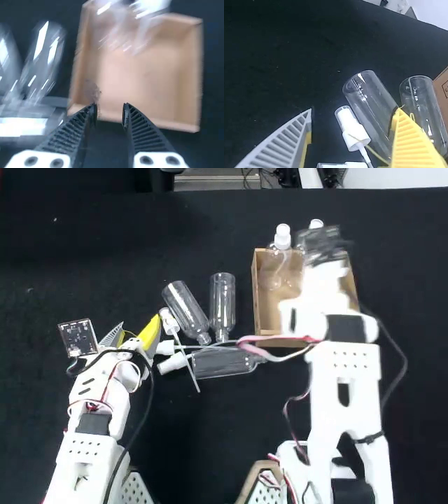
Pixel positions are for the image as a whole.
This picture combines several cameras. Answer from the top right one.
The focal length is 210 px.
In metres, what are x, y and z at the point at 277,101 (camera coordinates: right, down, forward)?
(-0.057, 0.017, 0.208)

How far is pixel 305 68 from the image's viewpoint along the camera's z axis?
24.6 centimetres

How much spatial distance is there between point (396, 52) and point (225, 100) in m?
0.247

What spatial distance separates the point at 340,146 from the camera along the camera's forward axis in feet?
0.659

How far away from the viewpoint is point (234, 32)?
0.242 meters

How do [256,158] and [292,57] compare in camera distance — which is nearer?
[256,158]

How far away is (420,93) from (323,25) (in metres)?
0.164

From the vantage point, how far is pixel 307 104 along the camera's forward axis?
0.217 metres

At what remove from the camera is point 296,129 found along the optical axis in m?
0.108

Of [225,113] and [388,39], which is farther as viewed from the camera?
[388,39]

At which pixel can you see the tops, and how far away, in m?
[353, 128], 0.195 m

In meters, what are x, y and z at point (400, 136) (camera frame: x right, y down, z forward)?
(0.032, 0.027, 0.106)

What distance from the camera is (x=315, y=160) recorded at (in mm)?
185

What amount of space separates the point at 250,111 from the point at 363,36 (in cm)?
20.5

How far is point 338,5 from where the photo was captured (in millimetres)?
356

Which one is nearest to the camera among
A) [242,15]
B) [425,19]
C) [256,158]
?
[256,158]

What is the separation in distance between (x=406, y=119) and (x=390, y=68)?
0.627ft

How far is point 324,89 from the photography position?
0.775 feet
